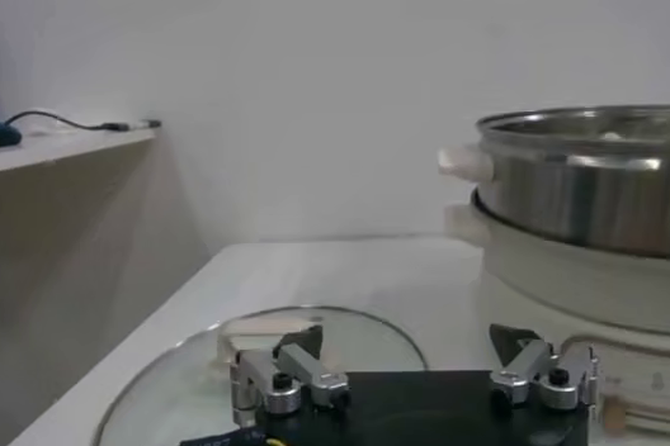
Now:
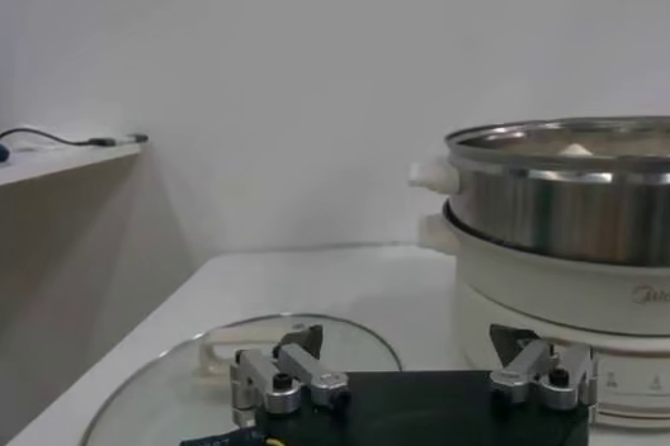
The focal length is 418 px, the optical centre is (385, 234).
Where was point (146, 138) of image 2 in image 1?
[159, 124]
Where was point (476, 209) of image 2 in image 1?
[511, 197]
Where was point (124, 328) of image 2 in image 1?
[138, 316]
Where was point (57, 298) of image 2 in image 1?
[71, 285]
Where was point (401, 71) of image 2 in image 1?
[422, 55]
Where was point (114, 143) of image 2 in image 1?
[128, 128]
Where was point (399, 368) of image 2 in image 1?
[421, 362]
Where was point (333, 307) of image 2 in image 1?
[354, 299]
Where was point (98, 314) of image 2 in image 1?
[112, 302]
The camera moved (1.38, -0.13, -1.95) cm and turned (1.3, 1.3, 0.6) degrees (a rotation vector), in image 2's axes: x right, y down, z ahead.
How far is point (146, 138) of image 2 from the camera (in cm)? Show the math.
Same point in image 1: (159, 124)
Lens distortion: small
Corrected for the turn = (159, 124) rotated by (-1.3, -1.3, -0.6) degrees = (147, 135)
Shift in y = 135 - 138 = -3 px, too small to triangulate
Depth by eye ≈ 70.3 cm
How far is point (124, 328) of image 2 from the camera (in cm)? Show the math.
Same point in image 1: (138, 316)
Lens distortion: small
Corrected for the turn = (138, 316) rotated by (-1.3, -1.3, -0.6) degrees = (125, 330)
Shift in y = 330 - 328 = 2 px, too small to triangulate
Depth by eye ≈ 82.7 cm
